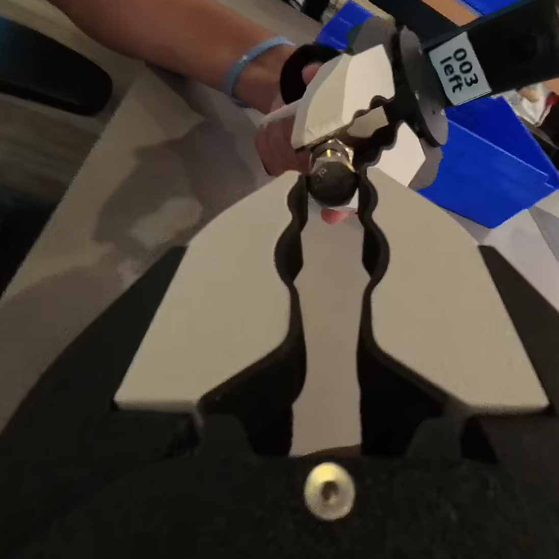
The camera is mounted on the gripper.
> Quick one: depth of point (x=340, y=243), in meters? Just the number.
0.351
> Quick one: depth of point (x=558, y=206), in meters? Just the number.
0.686
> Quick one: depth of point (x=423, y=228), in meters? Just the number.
0.095
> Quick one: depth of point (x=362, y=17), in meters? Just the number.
0.476
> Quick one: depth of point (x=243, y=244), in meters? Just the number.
0.096
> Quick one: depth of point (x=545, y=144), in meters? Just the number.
1.221
